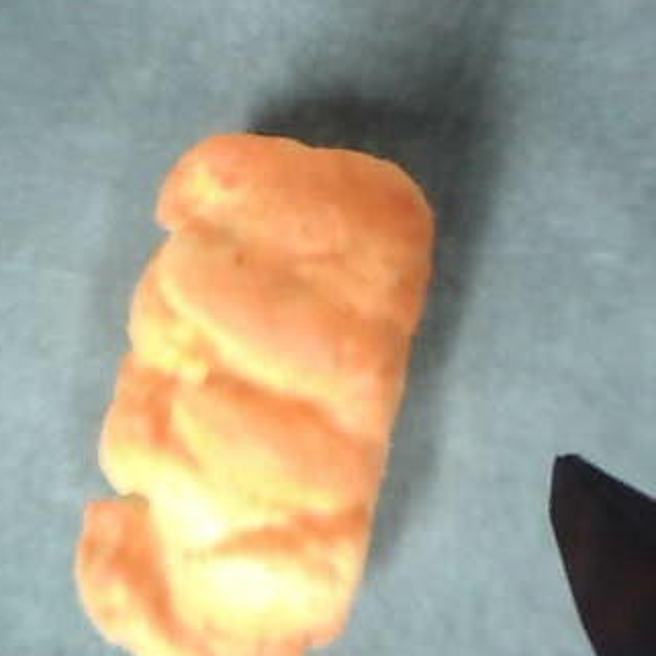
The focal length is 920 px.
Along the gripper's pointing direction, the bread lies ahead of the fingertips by 36 mm.
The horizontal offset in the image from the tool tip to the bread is 7 mm to the right.
